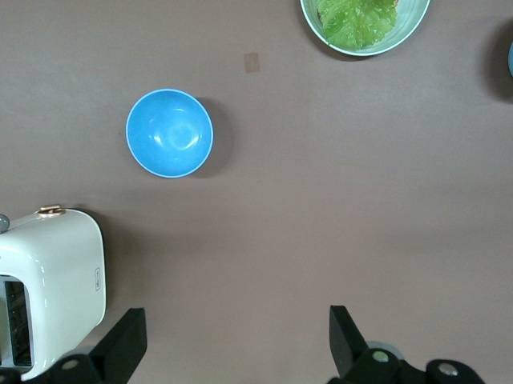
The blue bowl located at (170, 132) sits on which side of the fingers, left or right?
left
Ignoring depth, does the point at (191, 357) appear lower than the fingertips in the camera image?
yes
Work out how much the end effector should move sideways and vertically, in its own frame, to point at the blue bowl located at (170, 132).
14.0 cm left, 13.7 cm up
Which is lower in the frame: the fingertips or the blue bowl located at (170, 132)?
the fingertips
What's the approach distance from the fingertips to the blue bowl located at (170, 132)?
~37.2 cm
